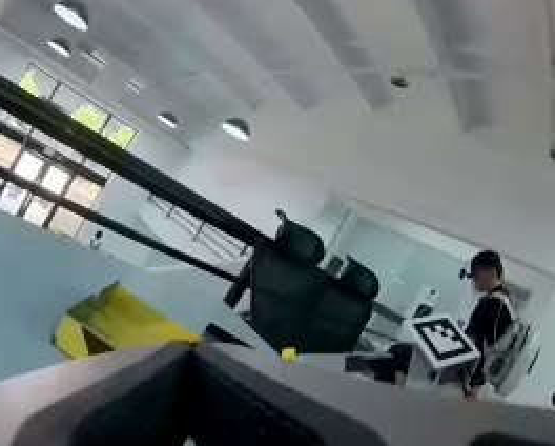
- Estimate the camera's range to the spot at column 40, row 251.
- 0.51 meters
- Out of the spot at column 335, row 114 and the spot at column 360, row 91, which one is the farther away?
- the spot at column 335, row 114
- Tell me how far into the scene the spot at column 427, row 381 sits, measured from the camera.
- 0.28 meters
